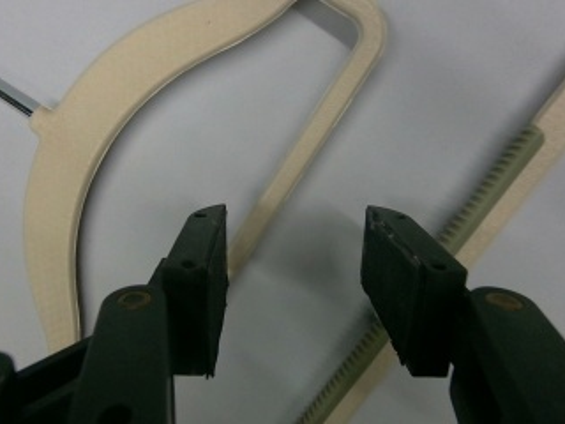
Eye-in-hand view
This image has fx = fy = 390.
What distance is pixel (292, 272) from the camera at?
(A) 12.4 cm
(B) 6.7 cm
(C) 23.1 cm
A
I need to know: is pixel (410, 299) nearer the camera than pixel (225, 189) is?
(A) Yes
(B) No
A
For my depth test, please say which of pixel (435, 20) and pixel (212, 354) is the farther object.
(A) pixel (212, 354)
(B) pixel (435, 20)
B
What's the distance from my viewpoint to pixel (421, 182)?
(A) 11.9 cm
(B) 8.0 cm
(C) 17.5 cm
(D) 5.4 cm
A
If I'm looking through this camera, how far away is pixel (299, 370)?
(A) 13.0 cm
(B) 6.0 cm
(C) 28.1 cm
A
